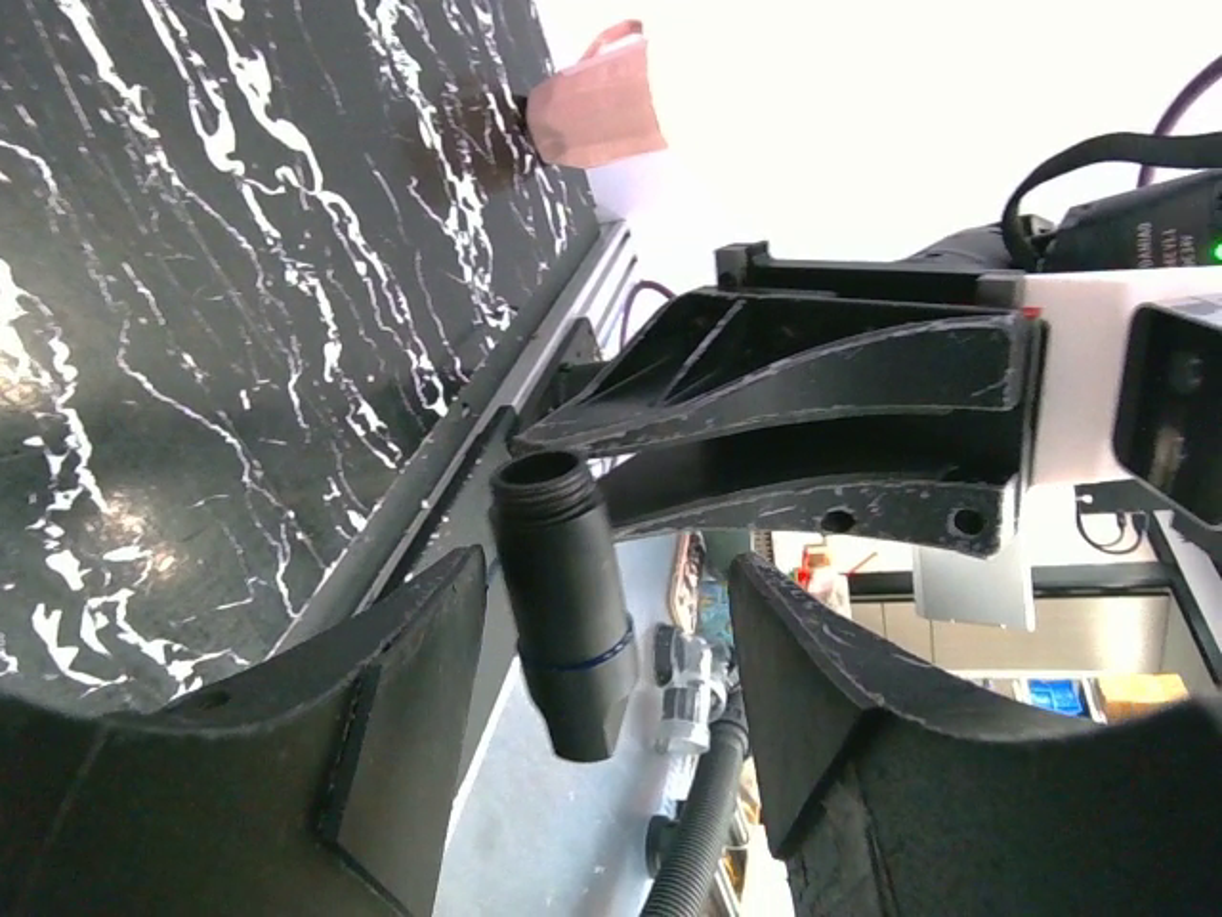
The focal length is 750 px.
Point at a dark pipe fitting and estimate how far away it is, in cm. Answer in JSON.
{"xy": [548, 514], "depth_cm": 14.0}
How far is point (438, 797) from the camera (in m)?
0.112
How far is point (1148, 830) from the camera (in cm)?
4.0
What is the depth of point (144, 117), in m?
0.285
